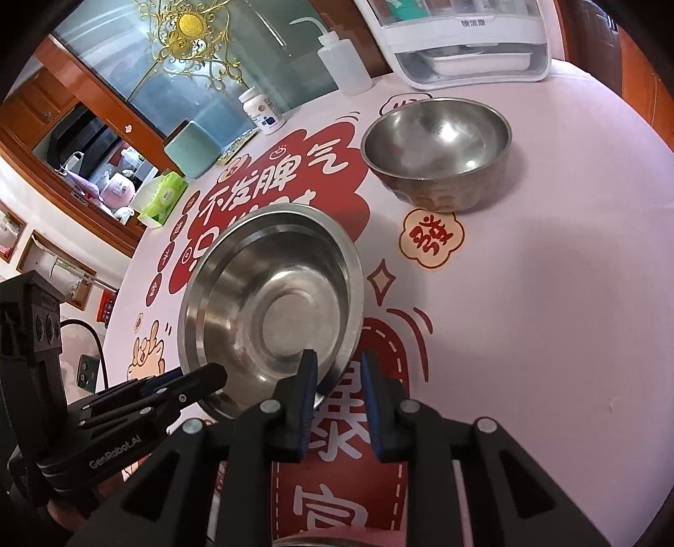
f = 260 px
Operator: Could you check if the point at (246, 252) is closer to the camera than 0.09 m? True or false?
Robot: false
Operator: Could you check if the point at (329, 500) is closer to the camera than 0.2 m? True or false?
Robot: true
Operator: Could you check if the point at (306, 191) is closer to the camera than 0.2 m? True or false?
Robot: false
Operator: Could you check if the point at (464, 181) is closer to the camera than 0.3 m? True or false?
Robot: true
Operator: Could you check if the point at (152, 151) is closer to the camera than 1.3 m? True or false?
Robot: true
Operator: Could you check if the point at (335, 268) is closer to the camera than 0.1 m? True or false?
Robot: false
